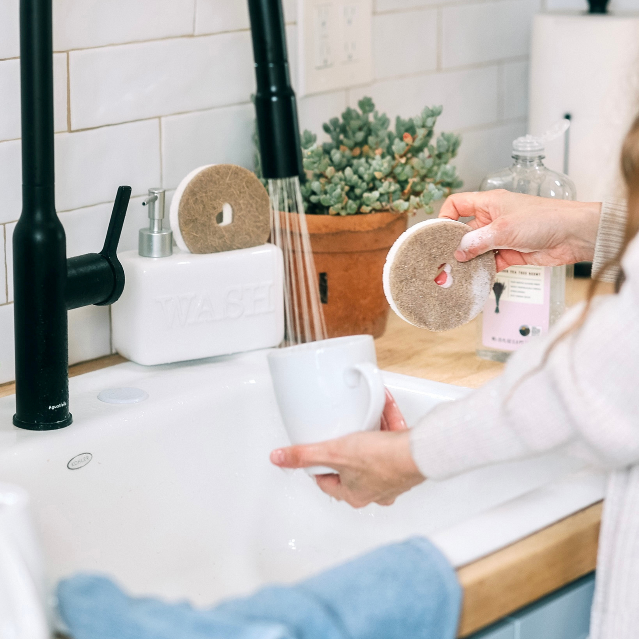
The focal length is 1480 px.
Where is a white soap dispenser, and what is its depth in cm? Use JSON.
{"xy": [195, 298], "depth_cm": 141.0}
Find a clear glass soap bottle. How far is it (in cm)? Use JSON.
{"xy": [525, 285], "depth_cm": 149.1}
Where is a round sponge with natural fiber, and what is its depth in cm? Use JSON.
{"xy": [436, 276], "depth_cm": 136.5}
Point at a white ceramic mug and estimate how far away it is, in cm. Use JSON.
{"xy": [328, 388], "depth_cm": 115.2}
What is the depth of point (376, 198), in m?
1.48
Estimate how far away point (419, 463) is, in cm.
109.1
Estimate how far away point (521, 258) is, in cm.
142.9
